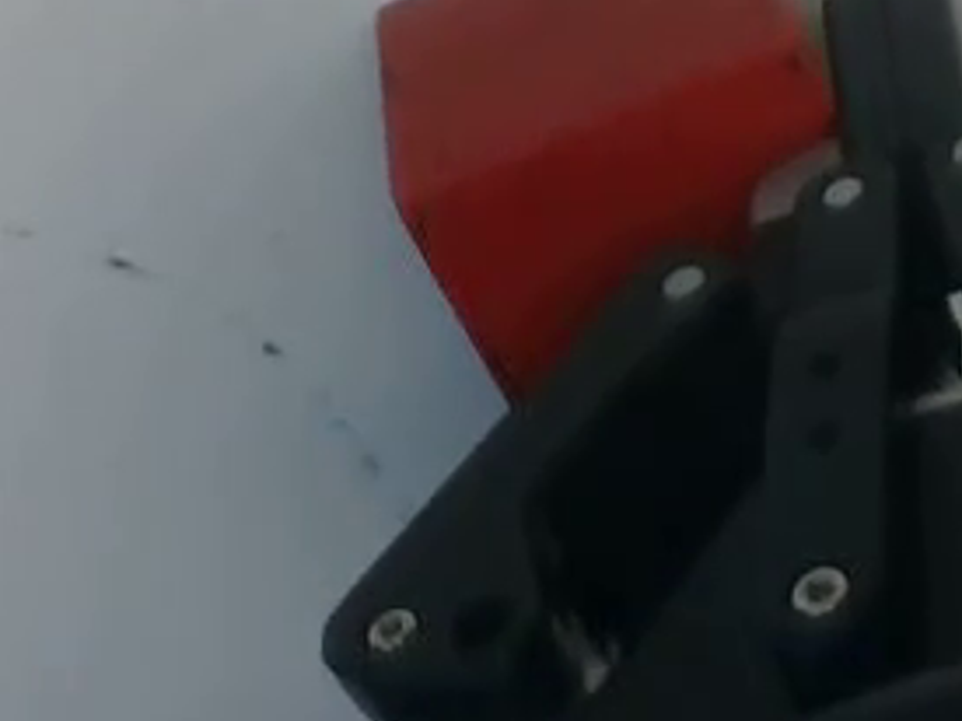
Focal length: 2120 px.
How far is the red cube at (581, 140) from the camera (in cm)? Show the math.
Real size ≈ 4.7 cm
Endpoints: (406, 222), (810, 35)
Apparent size = √((810 - 406)² + (222 - 35)²) = 445 px
Depth = focal length × real size / apparent size = 2120 × 4.7 / 445 = 22.4 cm
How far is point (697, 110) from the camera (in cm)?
22.3
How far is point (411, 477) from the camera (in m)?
0.316
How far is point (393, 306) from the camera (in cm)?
29.6
